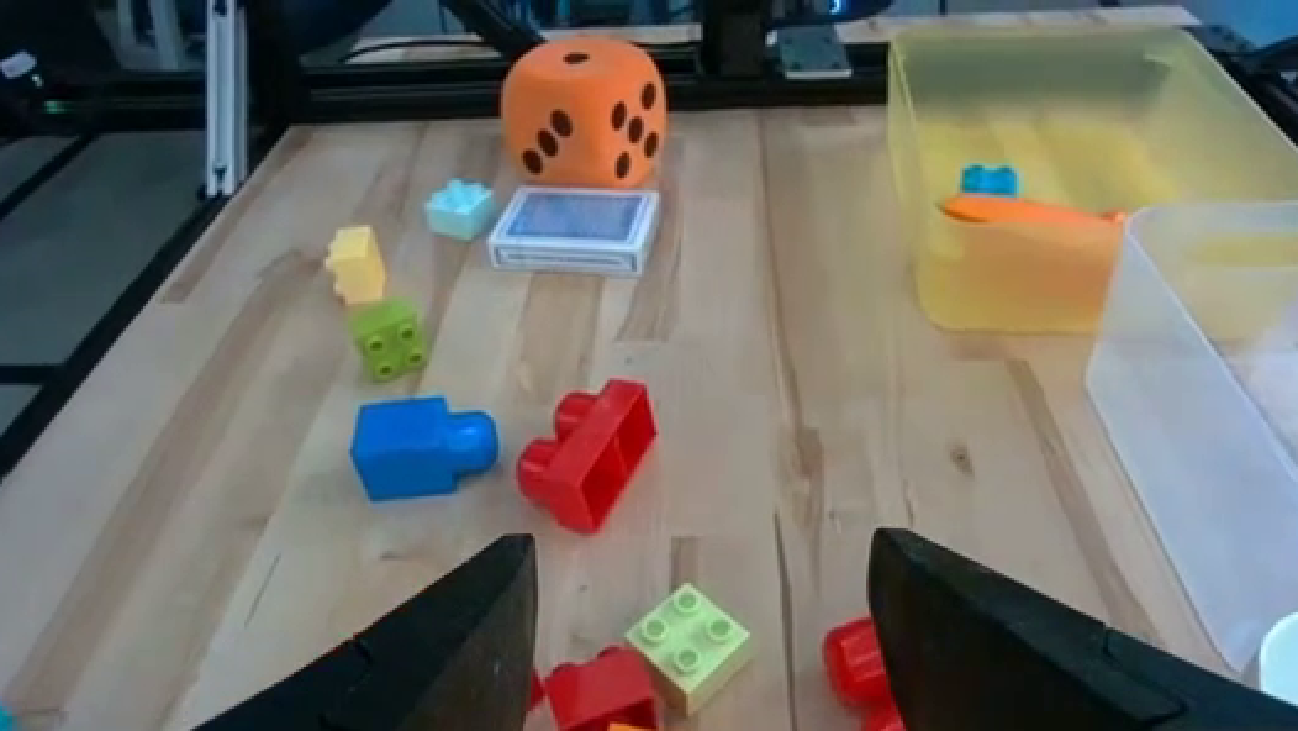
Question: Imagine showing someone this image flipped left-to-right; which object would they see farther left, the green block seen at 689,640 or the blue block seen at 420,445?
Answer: the green block

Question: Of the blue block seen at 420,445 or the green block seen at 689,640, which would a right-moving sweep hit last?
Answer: the green block

